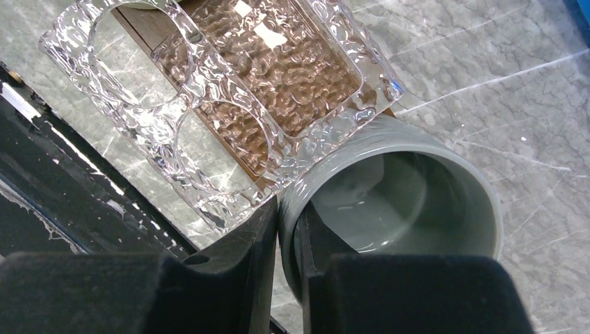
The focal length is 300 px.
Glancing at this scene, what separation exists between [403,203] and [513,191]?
121 mm

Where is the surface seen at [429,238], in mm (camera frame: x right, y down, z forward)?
(70, 39, 163)

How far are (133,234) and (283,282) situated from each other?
130 mm

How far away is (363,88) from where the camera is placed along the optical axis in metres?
0.111

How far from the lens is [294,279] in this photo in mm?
121

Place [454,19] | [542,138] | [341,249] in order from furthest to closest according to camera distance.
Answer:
[542,138]
[454,19]
[341,249]

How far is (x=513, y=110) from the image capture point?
0.722ft

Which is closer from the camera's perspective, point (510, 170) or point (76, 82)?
point (76, 82)

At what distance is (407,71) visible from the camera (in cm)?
21.4

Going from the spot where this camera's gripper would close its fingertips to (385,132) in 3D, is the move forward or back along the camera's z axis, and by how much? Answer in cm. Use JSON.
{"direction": "back", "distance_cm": 2.2}

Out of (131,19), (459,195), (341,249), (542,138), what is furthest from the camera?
(542,138)

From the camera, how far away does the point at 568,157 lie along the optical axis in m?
0.228

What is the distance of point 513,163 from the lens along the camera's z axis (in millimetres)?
230

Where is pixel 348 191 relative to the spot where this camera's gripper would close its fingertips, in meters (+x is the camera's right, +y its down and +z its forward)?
(0.036, -0.002, 0.039)

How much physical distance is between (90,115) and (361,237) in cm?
21.4

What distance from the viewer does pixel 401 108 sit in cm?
22.0

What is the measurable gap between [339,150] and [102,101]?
0.094 metres

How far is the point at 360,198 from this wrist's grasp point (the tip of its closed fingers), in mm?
59

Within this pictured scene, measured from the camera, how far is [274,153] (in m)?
0.119

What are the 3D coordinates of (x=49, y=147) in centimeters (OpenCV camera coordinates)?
(-19.3, -1.4, 22.9)

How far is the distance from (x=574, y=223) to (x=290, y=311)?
9.68 inches

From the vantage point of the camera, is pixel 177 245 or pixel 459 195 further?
pixel 177 245

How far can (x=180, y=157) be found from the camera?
4.78 inches

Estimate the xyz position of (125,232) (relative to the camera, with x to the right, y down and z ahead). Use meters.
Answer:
(-0.144, 0.055, 0.246)

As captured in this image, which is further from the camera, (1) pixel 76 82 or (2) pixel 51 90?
(2) pixel 51 90

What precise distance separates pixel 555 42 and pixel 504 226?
140mm

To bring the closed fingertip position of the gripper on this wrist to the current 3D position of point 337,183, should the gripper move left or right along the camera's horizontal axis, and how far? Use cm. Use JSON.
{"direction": "right", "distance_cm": 2.8}
